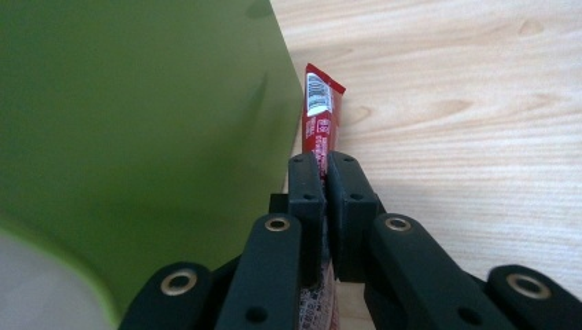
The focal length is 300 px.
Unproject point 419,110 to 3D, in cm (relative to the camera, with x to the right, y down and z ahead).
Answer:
(7.1, -3.0, 16.4)

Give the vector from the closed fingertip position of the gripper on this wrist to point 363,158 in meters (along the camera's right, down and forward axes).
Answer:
(0.029, -0.010, 0.045)

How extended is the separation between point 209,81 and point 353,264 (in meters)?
0.076

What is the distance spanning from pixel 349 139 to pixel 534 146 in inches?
3.32

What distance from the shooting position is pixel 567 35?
6.37 inches

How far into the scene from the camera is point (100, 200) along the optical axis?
66mm

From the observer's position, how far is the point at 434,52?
187mm

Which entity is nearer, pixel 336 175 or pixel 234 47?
pixel 336 175

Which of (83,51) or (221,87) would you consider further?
(221,87)

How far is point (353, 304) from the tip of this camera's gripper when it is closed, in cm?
5.1

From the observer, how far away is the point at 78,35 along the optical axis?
6.3cm

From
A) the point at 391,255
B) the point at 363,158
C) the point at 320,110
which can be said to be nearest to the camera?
the point at 391,255

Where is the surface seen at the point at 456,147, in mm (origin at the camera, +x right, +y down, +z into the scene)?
(81, -8, 144)

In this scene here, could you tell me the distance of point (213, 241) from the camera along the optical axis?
0.305ft

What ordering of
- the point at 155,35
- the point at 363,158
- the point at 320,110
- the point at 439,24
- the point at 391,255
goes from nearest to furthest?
the point at 391,255, the point at 155,35, the point at 320,110, the point at 363,158, the point at 439,24

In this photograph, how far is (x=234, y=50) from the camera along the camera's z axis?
120 millimetres

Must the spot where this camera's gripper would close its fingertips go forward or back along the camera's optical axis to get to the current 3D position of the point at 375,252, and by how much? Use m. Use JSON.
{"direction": "back", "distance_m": 0.043}

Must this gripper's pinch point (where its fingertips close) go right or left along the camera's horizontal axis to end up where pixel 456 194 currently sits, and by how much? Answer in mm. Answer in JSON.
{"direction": "right", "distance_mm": 64}

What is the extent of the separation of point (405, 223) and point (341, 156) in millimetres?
37

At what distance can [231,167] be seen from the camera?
115mm

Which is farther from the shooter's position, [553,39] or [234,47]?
[553,39]

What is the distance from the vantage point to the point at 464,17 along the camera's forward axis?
197 millimetres

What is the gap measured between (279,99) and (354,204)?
10.0 cm

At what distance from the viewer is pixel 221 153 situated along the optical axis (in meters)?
0.110

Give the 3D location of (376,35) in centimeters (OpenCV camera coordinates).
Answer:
(6.3, -9.4, 21.6)

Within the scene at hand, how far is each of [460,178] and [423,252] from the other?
0.090 meters

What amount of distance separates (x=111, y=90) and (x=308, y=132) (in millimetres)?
79
